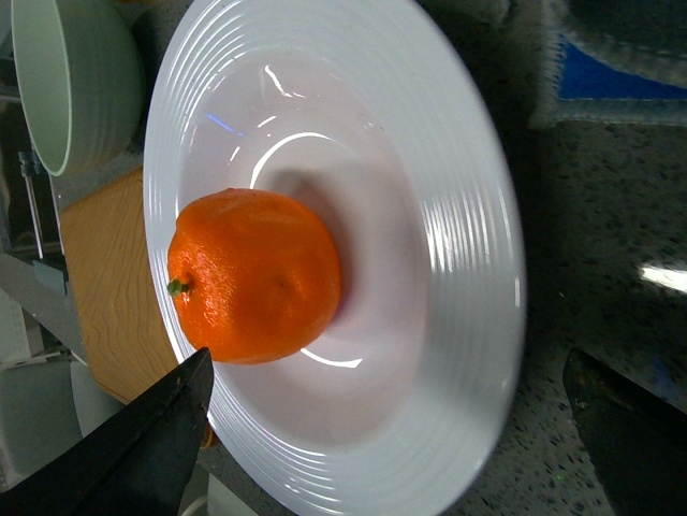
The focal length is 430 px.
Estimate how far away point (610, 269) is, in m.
0.115
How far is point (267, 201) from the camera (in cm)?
16.5
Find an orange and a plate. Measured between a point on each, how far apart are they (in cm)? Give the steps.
Orange: at (253, 268), depth ≈ 14.7 cm
Plate: at (341, 106), depth ≈ 14.9 cm
Difference across the image ≈ 6.4 cm
Depth difference = 14.9 - 14.7 = 0.2 cm
Total distance = √(difference across the image² + depth difference²) = √(6.4² + 0.2²) = 6.4 cm
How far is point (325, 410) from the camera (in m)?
0.186
